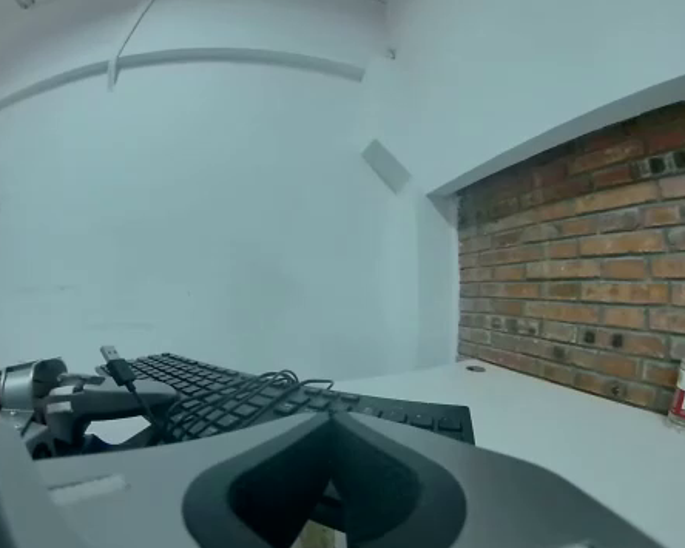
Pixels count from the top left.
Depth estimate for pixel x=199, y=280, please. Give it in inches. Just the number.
28.7
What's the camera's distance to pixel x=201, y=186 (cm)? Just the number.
75.4
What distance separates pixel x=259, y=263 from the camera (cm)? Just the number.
79.5
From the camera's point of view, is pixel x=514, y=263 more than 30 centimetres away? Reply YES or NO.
YES
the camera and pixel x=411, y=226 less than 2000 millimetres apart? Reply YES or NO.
YES
